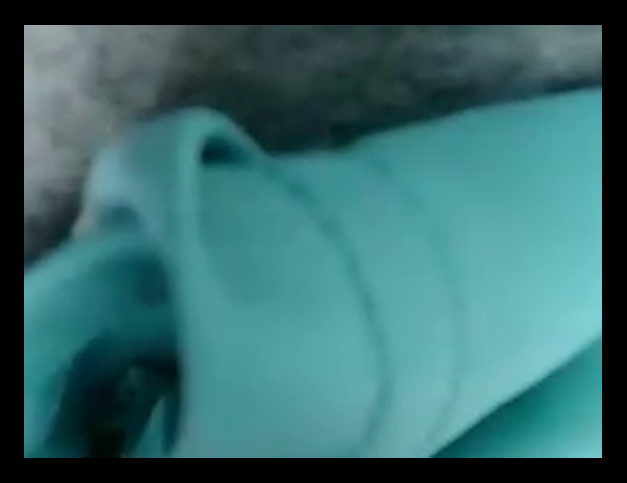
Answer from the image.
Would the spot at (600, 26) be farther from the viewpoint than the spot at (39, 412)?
no
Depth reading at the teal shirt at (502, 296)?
83 mm
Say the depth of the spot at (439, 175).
79 mm
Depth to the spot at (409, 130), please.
80 mm
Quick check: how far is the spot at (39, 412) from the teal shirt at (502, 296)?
49 mm
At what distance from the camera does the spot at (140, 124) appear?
77 mm
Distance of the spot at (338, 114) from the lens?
78 mm
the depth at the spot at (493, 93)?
79 mm
